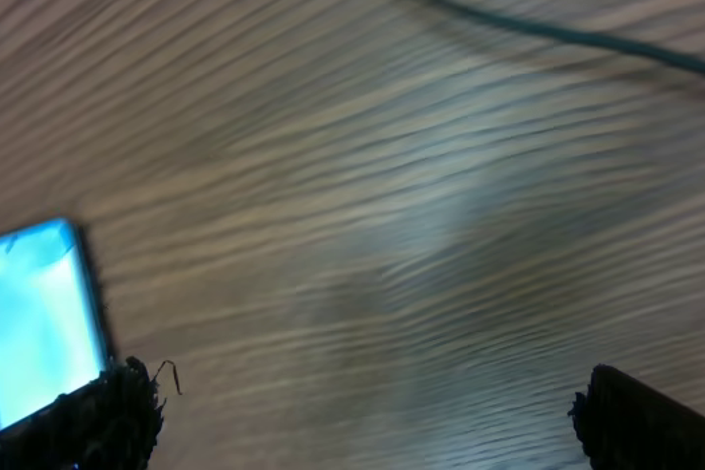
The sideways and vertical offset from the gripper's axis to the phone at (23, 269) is 18.0 cm left and 3.9 cm down.
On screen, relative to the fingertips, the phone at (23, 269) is higher.
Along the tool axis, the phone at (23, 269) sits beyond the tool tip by 11.6 cm.
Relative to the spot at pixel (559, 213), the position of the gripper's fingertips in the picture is lower.
